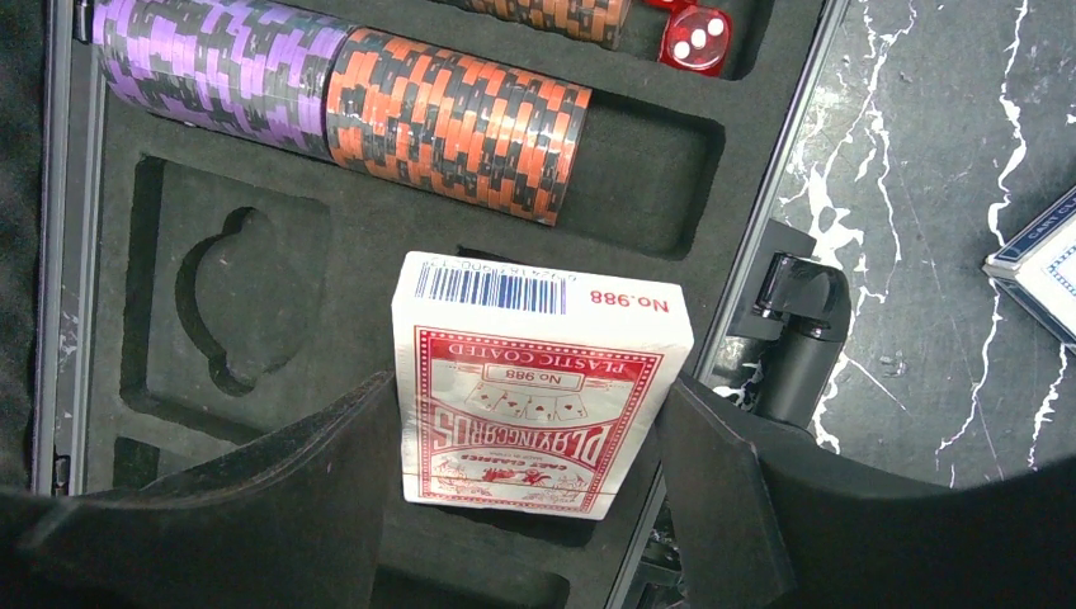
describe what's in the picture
A gripper holds a red and white box of playing cards over an open black foam-lined case with purple and orange poker chips and red dice, on a dark marbled surface with another card box off to the right.
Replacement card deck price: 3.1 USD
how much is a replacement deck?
A replacement deck is 3.1 USD.
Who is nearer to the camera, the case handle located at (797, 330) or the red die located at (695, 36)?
the red die
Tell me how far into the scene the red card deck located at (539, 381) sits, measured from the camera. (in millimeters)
129 mm
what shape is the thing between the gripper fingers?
It's a rectangular box.
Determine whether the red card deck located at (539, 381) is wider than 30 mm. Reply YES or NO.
YES
